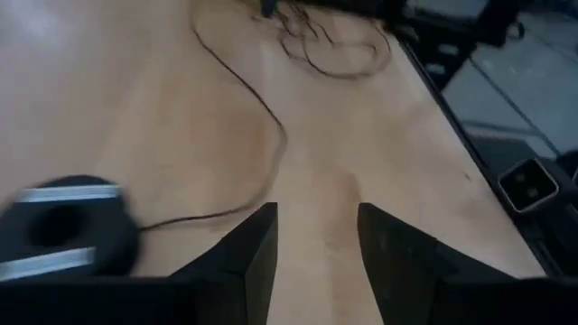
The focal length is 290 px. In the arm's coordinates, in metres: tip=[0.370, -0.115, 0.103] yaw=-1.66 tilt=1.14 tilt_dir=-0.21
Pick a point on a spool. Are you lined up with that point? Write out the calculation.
Spool: at (69, 228)
Going straight down, the gripper lands at: (263, 309)
Gap right in the picture ≈ -0.113 m
Gap up in the picture ≈ 0.020 m
Picture right, in the arm's axes = (cos(yaw), sin(yaw)) = (cos(-1.66), sin(-1.66)) = (-0.089, -0.996)
Picture up, in the arm's axes = (-sin(yaw), cos(yaw)) = (0.996, -0.089)
Move = gap right · picture right + gap up · picture up = -0.113 · (-0.089, -0.996) + 0.020 · (0.996, -0.089) = (0.030, 0.111) m
New position = tip + move = (0.370, -0.115) + (0.030, 0.111) = (0.400, -0.004) m
Distance to move = √(0.030² + 0.111²) = 0.115 m
Lined up (within 0.02 m)? 0.115 ≥ 0.02, so no
